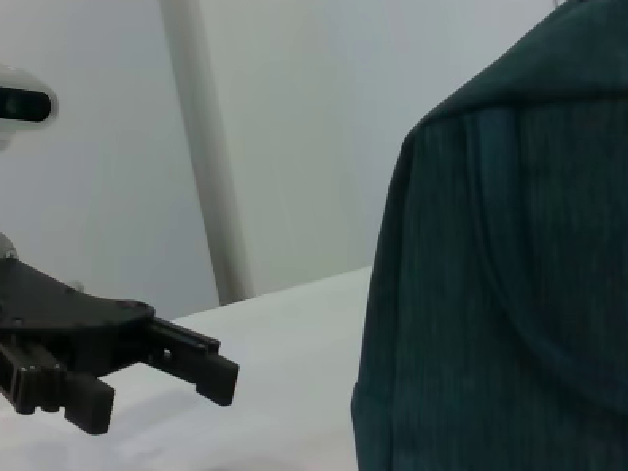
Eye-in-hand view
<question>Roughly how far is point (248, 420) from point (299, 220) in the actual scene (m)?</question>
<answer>0.64m</answer>
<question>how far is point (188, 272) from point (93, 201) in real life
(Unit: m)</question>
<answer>0.18m</answer>
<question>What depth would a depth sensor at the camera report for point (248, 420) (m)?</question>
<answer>0.58m</answer>
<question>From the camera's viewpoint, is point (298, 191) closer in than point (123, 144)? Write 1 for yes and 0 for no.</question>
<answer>1</answer>
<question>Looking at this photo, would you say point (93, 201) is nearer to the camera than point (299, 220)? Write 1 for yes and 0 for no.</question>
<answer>0</answer>
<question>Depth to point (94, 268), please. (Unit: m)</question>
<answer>1.46m</answer>
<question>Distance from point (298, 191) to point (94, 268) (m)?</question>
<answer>0.43m</answer>
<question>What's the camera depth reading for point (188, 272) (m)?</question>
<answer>1.47m</answer>
